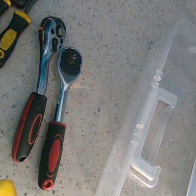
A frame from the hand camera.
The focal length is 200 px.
In the direction the fingers point, how far is the case at (174, 140) ahead of the jaws?
A. 5.4 inches B. 7.6 inches
B. 7.6 inches
For alignment with the case at (174, 140), is a rightward move of the end effector required?
A. No B. Yes
B. Yes
